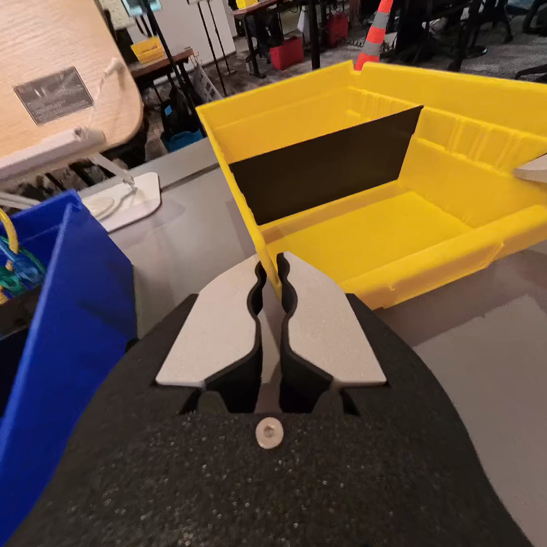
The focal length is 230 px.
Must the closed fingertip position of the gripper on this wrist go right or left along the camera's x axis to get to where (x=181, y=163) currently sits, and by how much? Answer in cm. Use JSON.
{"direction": "left", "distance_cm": 19.2}

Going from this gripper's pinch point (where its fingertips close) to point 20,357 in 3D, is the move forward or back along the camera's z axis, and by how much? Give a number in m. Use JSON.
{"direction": "forward", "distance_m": 0.034}

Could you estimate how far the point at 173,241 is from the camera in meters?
0.32

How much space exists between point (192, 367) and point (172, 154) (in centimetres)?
58.3

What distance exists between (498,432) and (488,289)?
10.1 cm

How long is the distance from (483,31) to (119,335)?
13.699 feet

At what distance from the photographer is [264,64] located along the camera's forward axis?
391.9 cm

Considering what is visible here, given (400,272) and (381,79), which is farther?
(381,79)

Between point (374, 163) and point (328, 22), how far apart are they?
504.0 cm

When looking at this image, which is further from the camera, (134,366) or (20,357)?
(20,357)

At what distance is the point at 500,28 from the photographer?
2388 millimetres

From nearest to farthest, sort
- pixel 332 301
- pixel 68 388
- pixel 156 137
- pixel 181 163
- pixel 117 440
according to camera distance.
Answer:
1. pixel 117 440
2. pixel 332 301
3. pixel 68 388
4. pixel 181 163
5. pixel 156 137

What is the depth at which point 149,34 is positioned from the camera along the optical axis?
2.93 meters

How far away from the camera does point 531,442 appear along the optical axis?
0.13 m

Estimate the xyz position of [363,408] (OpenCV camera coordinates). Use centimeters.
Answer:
(2.2, 3.3, 5.7)

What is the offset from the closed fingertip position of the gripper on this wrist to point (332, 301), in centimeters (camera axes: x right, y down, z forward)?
(2.5, 2.1, -5.3)

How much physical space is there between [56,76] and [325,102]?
0.32 meters

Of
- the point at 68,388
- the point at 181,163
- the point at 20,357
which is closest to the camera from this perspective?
the point at 68,388

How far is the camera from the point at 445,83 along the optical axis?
19.6cm

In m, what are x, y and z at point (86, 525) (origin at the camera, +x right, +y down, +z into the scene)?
(-0.031, 0.041, 0.038)

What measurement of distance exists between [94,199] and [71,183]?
2.60 metres

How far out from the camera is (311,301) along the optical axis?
0.294 ft

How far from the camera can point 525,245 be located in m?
0.16

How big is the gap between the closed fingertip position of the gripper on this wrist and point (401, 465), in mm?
112

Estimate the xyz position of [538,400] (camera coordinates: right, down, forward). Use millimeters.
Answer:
(156, 75, 135)

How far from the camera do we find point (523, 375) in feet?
0.47

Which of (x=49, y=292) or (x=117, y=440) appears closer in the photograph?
(x=117, y=440)
